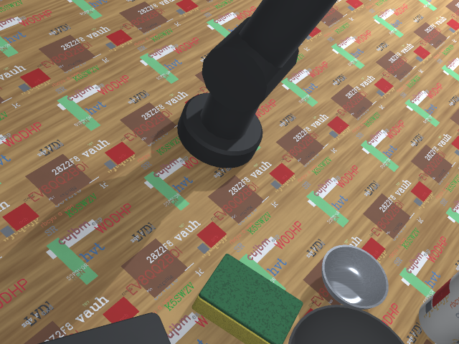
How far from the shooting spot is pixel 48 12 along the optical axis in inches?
39.15

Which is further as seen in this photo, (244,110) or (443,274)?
(443,274)

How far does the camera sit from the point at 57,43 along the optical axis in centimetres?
95.9

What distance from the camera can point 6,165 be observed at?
80.1cm

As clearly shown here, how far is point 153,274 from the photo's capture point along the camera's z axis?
30.37 inches

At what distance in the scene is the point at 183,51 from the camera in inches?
40.85

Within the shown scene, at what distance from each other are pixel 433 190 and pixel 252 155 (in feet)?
0.98

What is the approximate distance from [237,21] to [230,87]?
35.2 centimetres

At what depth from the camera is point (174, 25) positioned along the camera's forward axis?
3.513 feet

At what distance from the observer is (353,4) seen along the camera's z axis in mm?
1286

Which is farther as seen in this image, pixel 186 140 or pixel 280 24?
pixel 186 140

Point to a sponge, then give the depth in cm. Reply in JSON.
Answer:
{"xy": [247, 304], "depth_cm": 74.5}

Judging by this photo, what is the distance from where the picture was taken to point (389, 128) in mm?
1081

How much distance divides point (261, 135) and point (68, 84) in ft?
0.89

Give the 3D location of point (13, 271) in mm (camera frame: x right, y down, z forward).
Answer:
(-230, 107, 719)

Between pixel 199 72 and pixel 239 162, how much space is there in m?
0.19

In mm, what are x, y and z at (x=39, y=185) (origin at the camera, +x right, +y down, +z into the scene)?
(-226, 17, 798)
